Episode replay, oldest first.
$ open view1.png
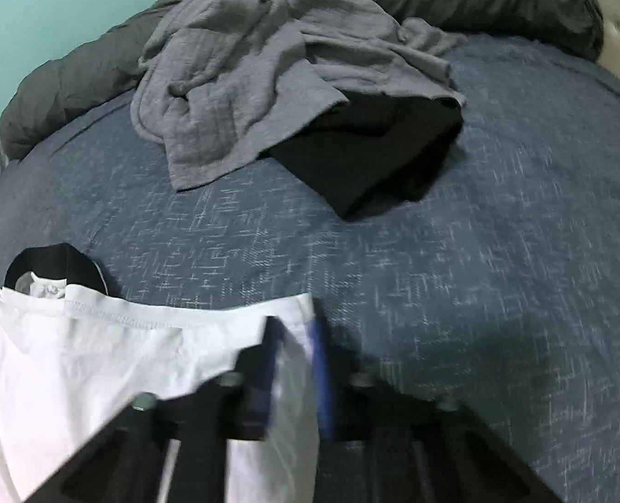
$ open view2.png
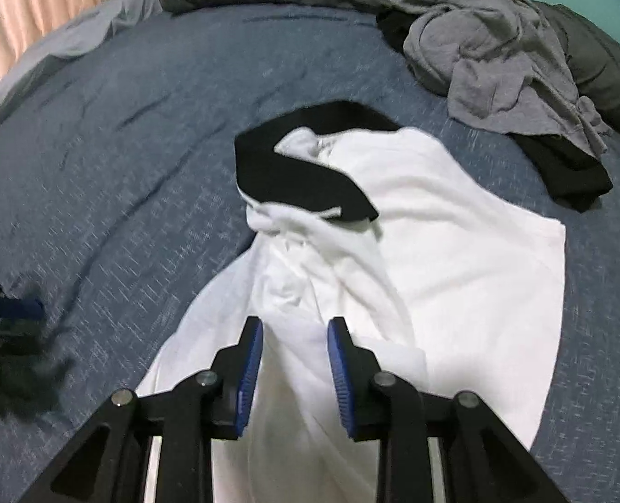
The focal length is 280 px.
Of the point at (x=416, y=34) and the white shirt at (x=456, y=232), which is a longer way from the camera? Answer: Probably the point at (x=416, y=34).
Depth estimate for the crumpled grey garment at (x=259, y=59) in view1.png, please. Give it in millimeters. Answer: About 240 mm.
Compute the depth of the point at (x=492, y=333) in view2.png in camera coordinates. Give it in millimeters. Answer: The depth is 145 mm.
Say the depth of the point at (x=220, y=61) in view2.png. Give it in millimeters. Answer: Somewhere near 363 mm.
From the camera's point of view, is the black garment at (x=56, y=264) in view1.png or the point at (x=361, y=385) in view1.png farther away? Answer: The farther one is the black garment at (x=56, y=264) in view1.png.
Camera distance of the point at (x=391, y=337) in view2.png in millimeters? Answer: About 145 mm from the camera.
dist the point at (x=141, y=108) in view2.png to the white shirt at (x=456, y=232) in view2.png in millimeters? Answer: ~402 mm
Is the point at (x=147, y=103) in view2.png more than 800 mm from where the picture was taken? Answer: no
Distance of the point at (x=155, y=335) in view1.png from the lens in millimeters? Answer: 127 mm from the camera.
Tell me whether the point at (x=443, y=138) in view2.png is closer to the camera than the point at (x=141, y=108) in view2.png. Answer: yes
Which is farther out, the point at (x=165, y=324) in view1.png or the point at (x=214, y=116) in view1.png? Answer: Looks like the point at (x=214, y=116) in view1.png.
